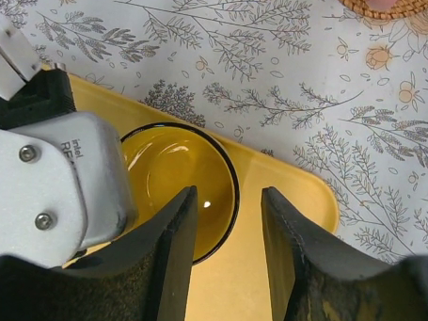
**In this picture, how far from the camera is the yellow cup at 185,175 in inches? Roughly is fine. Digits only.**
12

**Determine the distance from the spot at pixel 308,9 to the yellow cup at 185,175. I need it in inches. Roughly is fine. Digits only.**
7

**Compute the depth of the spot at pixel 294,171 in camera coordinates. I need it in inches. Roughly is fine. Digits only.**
12

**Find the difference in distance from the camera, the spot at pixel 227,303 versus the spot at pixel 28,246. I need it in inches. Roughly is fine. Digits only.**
8

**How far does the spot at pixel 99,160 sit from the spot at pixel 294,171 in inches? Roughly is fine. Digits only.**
8

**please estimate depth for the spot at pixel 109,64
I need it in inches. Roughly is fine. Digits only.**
12

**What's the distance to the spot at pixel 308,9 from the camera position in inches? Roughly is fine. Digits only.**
12

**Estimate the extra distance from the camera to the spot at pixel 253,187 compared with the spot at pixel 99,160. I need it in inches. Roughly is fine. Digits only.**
7

